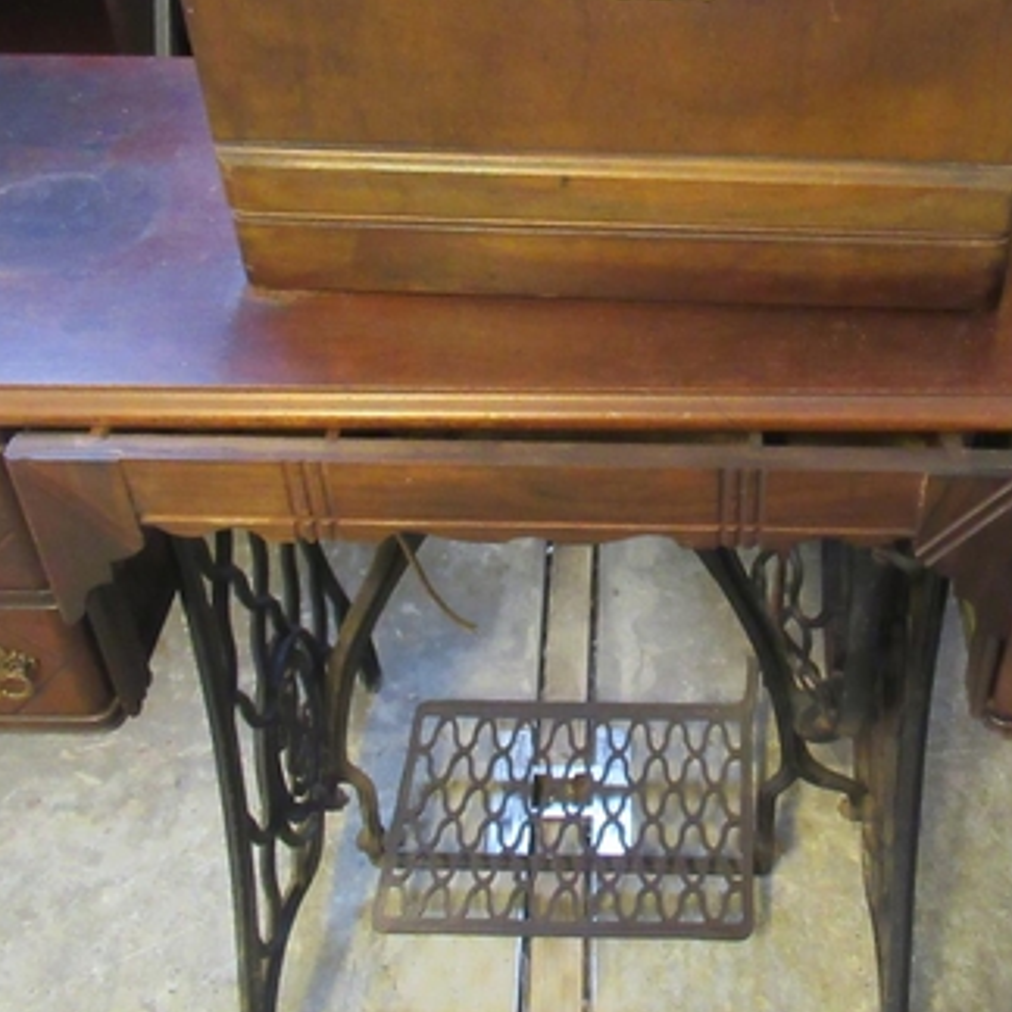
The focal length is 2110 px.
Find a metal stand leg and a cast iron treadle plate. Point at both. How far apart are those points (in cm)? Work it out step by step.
Metal stand leg: pixel (276, 732), depth ≈ 162.8 cm
Cast iron treadle plate: pixel (573, 823), depth ≈ 177.1 cm
Gap across the image ≈ 25.2 cm
Depth gap = 177.1 - 162.8 = 14.3 cm
Distance = sqrt(gap across the image^2 + depth gap^2) = sqrt(25.2^2 + 14.3^2) = 29.0 cm
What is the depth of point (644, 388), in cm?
125.6
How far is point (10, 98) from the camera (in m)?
1.52
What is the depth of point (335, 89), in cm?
125.4
